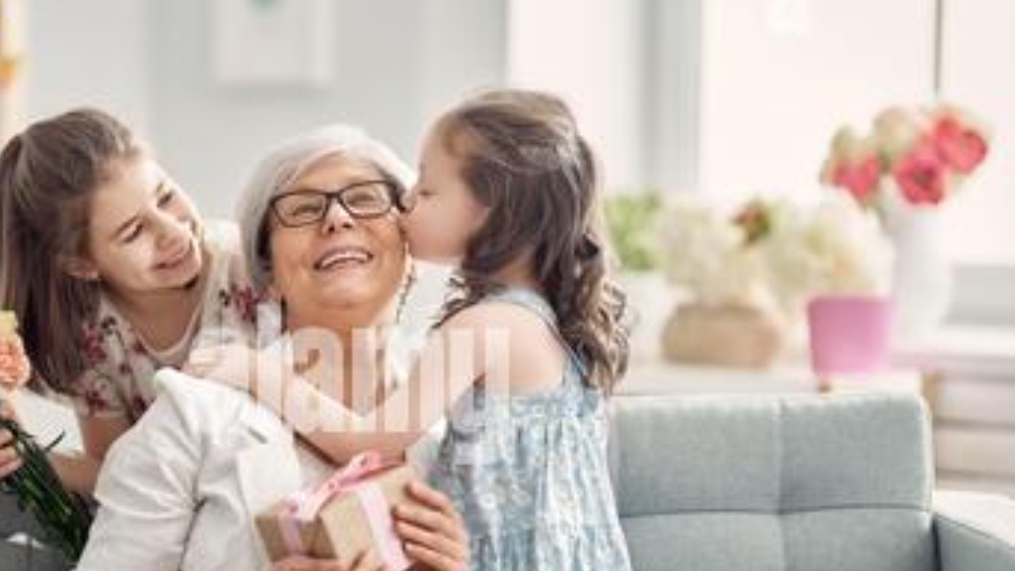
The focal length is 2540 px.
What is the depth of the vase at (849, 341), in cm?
404.3
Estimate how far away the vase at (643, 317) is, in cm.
451.2
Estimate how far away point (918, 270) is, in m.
4.211
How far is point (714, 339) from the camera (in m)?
4.254
